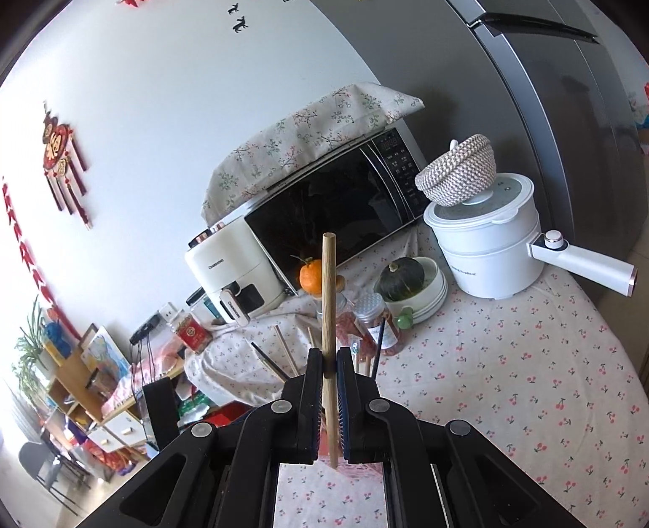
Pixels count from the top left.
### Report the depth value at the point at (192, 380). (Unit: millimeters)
752

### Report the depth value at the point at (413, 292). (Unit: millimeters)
498

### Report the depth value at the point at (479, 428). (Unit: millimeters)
252

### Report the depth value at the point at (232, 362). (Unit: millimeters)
736

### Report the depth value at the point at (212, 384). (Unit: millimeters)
742

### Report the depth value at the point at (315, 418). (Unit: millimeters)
72

